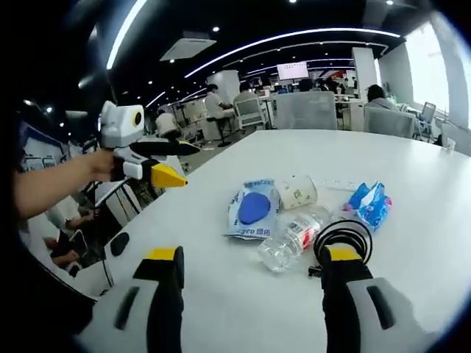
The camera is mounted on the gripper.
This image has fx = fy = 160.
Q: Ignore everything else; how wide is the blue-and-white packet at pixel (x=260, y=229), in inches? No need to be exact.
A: 5 in
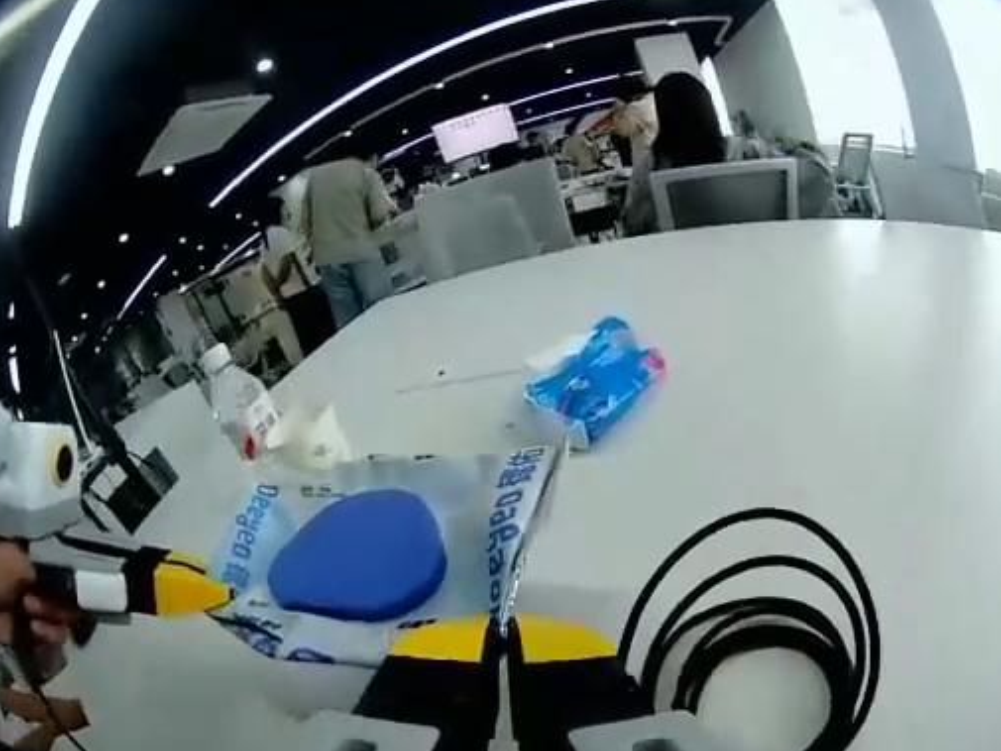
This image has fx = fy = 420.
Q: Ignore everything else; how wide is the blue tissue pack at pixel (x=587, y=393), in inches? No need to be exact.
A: 3 in
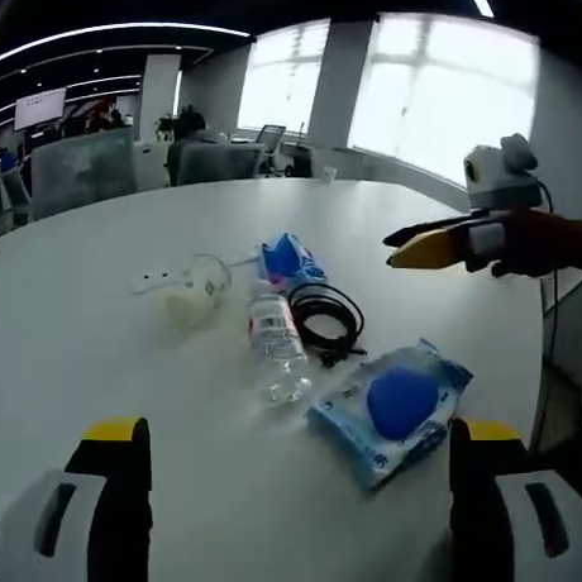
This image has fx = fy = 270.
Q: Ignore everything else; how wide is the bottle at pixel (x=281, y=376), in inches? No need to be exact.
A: 2 in
